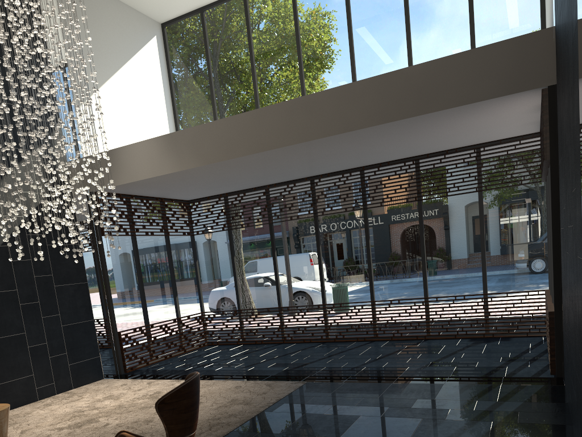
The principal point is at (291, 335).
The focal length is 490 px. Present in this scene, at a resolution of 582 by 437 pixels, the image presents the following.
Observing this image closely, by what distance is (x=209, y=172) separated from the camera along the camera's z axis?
6863mm

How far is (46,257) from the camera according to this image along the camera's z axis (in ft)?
21.8

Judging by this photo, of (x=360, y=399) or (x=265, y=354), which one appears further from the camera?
(x=265, y=354)

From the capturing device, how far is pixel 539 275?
22.8ft

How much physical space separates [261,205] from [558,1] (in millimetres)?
5577

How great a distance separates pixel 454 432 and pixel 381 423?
0.64 metres

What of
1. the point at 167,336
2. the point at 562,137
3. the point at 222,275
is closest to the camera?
the point at 562,137

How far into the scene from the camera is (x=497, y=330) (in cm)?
726

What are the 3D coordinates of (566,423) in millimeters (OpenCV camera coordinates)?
(2114, 669, 3762)

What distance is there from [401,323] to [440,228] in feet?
5.17

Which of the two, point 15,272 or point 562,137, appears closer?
point 562,137

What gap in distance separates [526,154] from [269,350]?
4.81 metres

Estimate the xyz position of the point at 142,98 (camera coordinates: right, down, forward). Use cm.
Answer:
(-254, -407, 839)

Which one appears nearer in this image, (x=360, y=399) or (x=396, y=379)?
(x=360, y=399)

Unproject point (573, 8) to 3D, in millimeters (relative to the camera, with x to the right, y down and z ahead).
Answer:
(1438, -1668, 2498)

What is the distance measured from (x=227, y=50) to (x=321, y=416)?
22.9 ft

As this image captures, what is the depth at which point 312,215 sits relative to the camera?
8293mm

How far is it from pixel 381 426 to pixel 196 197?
6423 mm

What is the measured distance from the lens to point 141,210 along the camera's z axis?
8.29 metres

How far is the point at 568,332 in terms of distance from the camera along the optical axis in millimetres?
3796

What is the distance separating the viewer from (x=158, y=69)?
8786mm

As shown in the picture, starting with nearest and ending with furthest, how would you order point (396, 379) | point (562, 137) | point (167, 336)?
point (562, 137) → point (396, 379) → point (167, 336)

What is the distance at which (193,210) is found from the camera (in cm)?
933
